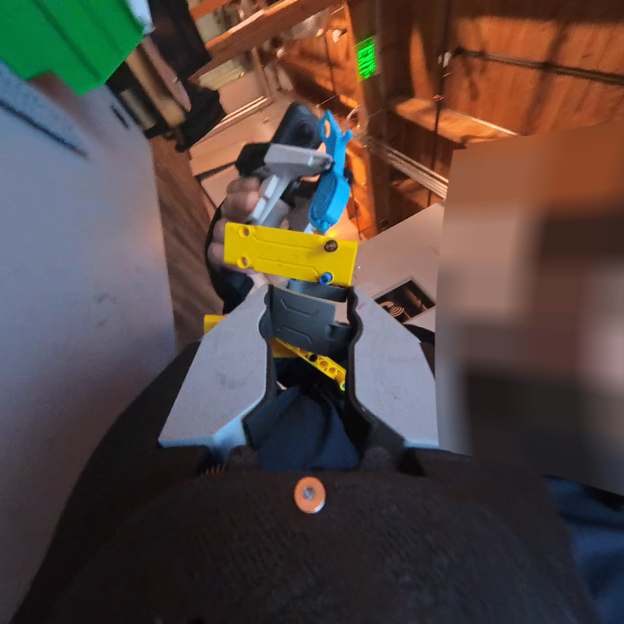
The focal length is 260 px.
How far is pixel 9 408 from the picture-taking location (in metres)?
0.090

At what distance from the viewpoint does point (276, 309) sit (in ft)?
0.401

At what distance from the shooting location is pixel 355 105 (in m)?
4.204

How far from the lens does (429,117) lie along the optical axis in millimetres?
3203

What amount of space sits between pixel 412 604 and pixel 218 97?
2.977m

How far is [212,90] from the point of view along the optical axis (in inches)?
84.61

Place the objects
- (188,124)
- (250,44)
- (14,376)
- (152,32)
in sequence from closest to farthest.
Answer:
(14,376), (152,32), (188,124), (250,44)

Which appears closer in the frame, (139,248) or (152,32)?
(139,248)

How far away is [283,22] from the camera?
110.52 inches

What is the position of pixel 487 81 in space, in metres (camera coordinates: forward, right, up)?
(2.622, 1.756, 2.310)

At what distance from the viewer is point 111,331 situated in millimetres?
153

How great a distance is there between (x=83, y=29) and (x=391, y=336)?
307mm

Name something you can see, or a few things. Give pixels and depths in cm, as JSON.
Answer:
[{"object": "dark grey panel", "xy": [301, 321], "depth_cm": 12.0}, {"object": "green bin", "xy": [63, 37], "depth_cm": 19.1}]

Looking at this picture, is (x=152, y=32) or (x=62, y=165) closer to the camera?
(x=62, y=165)

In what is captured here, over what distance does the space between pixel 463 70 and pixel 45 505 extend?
4.105m

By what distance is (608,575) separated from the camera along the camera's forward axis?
196 millimetres

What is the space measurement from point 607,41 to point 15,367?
10.910 feet

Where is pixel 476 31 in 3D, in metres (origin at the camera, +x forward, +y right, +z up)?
(2.476, 1.560, 2.652)
